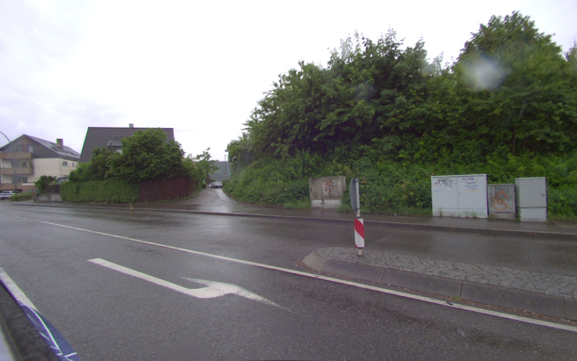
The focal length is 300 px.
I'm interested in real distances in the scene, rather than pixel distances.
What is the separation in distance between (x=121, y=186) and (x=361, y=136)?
58.5 feet

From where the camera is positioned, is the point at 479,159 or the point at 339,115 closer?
the point at 479,159

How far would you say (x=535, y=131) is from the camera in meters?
12.0

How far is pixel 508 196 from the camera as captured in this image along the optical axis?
10291 mm

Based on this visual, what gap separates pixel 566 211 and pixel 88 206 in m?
28.2

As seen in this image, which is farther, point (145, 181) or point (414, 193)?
point (145, 181)

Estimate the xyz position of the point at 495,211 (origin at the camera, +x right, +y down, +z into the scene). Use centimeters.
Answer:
(741, 109, 1052)

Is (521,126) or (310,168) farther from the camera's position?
(310,168)

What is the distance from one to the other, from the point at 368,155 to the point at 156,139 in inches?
610

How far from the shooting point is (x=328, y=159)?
17.7 m

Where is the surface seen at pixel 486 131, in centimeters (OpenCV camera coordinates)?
(894, -206, 1324)

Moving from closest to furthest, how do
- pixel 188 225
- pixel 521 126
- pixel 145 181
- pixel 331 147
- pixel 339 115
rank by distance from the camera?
pixel 188 225 → pixel 521 126 → pixel 339 115 → pixel 331 147 → pixel 145 181

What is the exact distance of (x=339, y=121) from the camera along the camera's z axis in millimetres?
15876

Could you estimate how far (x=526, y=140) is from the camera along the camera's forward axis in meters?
13.7

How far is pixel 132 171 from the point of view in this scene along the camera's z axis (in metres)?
21.8

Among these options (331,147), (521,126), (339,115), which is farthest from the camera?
(331,147)

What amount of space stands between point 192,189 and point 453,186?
79.0 feet

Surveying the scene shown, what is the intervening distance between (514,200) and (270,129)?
12.7 m

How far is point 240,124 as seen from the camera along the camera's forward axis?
83.3 feet

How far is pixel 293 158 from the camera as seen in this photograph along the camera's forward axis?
2021 centimetres

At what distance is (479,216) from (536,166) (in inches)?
155

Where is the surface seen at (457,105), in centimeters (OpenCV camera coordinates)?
(783, -325, 1357)

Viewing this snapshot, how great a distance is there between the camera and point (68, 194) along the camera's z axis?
27637 millimetres
